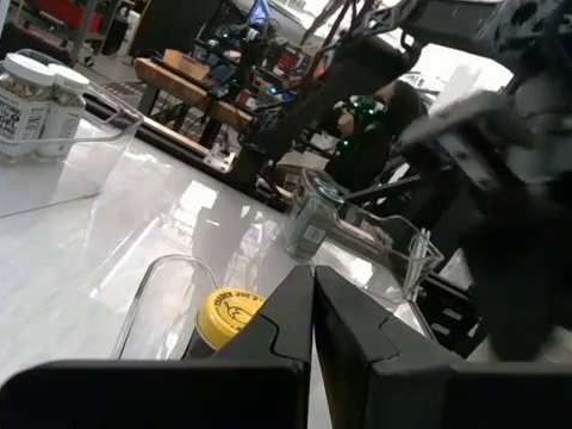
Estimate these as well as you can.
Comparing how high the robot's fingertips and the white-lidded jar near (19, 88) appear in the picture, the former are lower.
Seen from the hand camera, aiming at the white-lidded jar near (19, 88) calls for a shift up.
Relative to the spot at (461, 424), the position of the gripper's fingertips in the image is higher.
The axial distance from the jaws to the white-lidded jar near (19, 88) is 326 mm.
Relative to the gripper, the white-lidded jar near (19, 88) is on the left.
